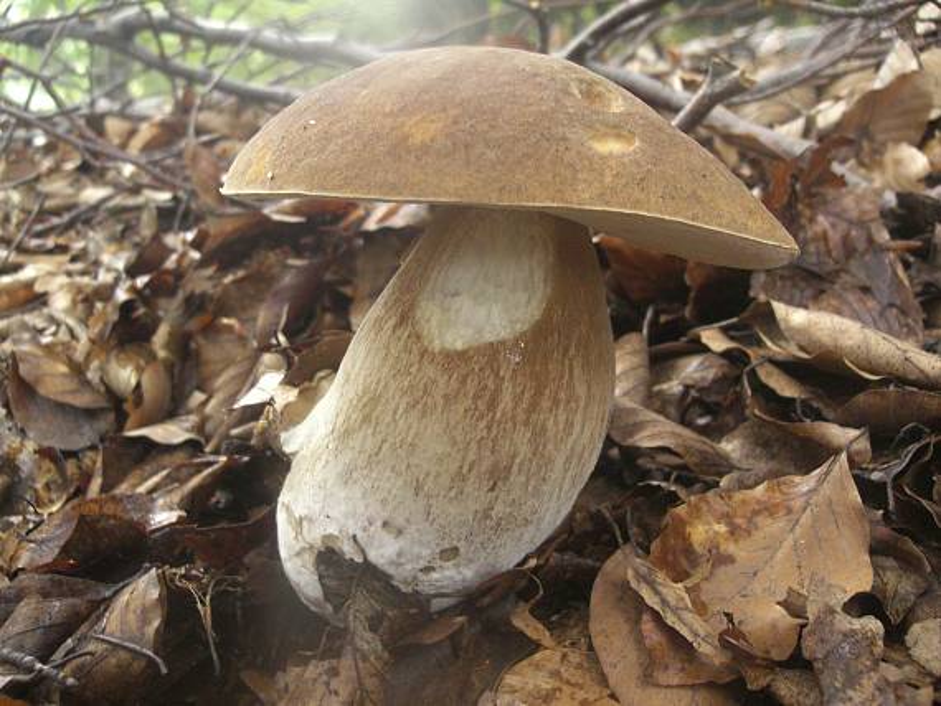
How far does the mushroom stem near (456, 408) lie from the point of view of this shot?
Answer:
~9.6 inches.
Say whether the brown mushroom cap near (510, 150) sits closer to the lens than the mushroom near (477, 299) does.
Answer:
Yes.
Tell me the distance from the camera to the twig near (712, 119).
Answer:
~16.0 inches.
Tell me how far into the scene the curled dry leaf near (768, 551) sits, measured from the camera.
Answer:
~9.5 inches.
